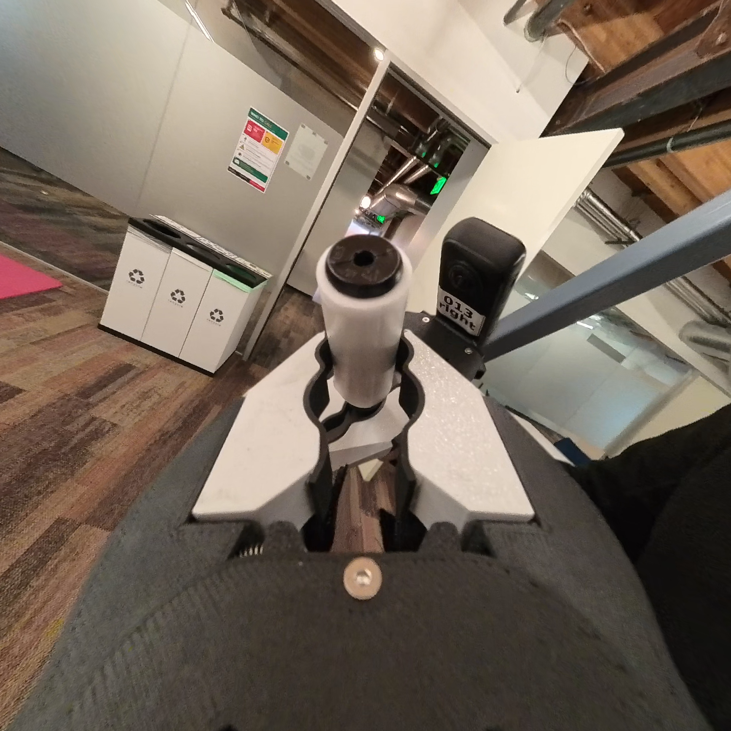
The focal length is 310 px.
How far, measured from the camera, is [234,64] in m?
1.957

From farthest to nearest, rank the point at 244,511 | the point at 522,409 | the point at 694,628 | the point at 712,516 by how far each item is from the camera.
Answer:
the point at 522,409
the point at 712,516
the point at 694,628
the point at 244,511

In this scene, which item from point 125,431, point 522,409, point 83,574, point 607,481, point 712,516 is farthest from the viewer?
point 522,409

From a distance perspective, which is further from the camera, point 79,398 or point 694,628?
point 79,398

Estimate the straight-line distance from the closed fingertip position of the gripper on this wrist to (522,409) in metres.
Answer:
5.179

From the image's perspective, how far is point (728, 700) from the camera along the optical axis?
0.179 m

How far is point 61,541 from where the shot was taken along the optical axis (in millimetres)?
1022

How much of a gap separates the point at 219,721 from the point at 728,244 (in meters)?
1.672

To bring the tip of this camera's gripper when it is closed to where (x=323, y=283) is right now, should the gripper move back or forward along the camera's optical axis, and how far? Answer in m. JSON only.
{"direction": "back", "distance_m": 0.056}

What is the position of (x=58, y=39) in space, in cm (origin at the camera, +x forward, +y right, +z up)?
(184.3, -184.5, 195.9)

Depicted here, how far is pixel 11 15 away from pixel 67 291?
1565 mm

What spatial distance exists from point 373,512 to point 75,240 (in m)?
3.611

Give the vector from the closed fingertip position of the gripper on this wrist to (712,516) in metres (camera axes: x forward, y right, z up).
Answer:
(0.078, 0.260, -0.128)

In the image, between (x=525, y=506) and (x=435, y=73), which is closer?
(x=525, y=506)

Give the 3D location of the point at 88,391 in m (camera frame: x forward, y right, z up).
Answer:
(1.570, -1.416, -0.135)

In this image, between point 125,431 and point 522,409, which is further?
point 522,409

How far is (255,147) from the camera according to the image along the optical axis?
213.8 centimetres

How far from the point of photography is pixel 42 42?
72.50 inches

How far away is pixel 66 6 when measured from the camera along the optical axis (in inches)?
70.49

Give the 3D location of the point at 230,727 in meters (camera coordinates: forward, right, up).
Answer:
(0.036, -0.016, -0.043)

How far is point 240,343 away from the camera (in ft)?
9.548

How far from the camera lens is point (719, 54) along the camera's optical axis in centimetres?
128.5

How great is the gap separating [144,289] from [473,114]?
248.7cm

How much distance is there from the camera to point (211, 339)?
2.116 metres

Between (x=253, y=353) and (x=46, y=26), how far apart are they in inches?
91.74

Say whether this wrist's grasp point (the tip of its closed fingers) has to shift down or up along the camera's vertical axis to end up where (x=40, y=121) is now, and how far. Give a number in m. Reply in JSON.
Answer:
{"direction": "up", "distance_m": 1.564}

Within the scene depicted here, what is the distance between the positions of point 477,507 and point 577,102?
328.7 cm
